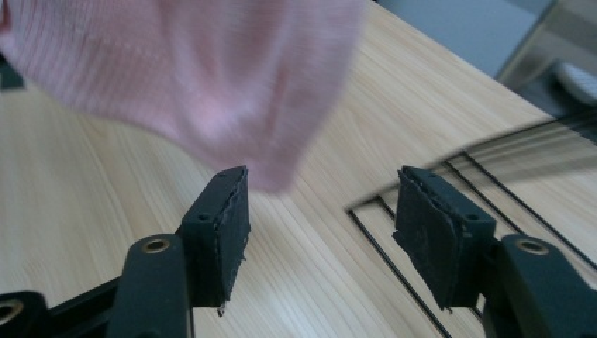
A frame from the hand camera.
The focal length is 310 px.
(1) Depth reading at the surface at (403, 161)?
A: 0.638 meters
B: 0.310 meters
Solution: B: 0.310 meters
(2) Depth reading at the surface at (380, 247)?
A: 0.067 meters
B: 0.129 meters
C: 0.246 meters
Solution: C: 0.246 meters
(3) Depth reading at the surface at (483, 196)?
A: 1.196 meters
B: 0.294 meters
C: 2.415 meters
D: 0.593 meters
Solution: B: 0.294 meters
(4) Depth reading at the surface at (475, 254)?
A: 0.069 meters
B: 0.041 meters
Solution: A: 0.069 meters
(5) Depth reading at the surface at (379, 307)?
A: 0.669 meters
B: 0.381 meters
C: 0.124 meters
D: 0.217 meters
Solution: D: 0.217 meters
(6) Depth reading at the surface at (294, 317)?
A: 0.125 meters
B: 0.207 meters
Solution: B: 0.207 meters
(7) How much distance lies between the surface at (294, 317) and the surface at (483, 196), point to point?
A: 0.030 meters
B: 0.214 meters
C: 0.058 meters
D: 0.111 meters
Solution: B: 0.214 meters
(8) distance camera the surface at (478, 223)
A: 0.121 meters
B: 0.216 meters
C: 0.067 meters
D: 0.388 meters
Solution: C: 0.067 meters
